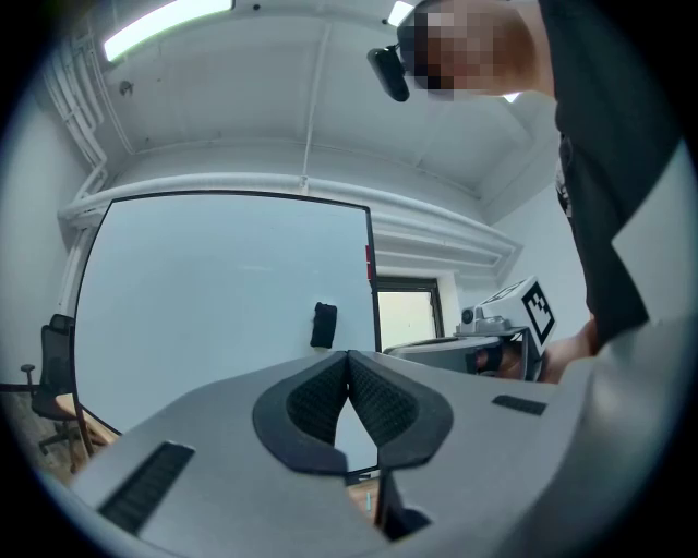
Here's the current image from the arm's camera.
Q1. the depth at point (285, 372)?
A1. 0.074 meters

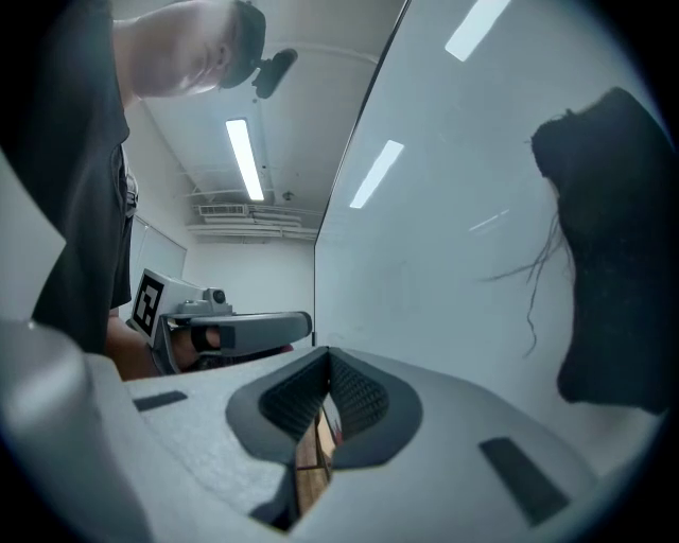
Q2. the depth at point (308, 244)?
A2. 3.505 meters

